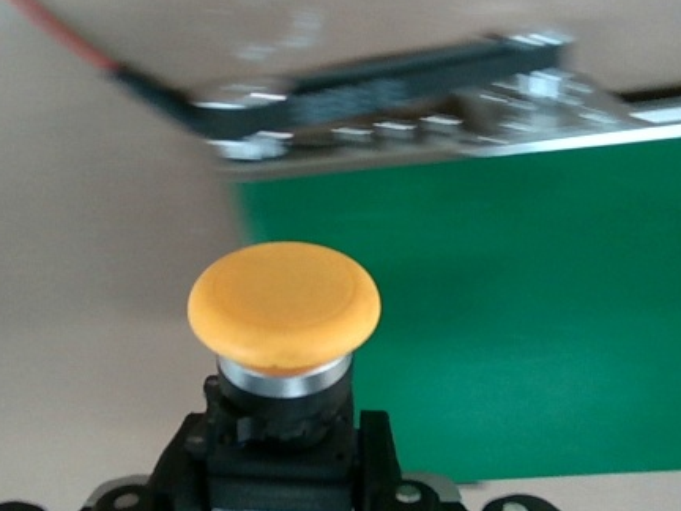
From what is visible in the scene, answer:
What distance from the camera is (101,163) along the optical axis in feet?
0.896

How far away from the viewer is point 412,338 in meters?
0.231

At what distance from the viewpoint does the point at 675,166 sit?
0.190 meters

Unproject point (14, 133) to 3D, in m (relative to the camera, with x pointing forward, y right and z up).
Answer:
(0.267, -0.147, 0.055)

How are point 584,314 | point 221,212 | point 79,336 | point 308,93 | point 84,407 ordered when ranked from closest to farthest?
point 308,93, point 584,314, point 221,212, point 79,336, point 84,407

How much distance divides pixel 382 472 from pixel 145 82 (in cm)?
19.1

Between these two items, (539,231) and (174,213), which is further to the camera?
(174,213)

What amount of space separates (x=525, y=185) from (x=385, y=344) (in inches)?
3.14

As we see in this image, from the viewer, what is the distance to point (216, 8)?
0.236 meters

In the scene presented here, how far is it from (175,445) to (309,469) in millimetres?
34

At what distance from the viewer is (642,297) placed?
21.5 cm

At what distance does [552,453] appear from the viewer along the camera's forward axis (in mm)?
253

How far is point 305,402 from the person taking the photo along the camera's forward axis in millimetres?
127

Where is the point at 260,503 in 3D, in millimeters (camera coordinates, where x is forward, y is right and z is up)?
(135, -17, -53)

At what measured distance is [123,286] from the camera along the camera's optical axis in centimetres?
30.8

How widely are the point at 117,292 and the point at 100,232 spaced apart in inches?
1.39

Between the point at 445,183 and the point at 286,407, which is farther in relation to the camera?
the point at 445,183
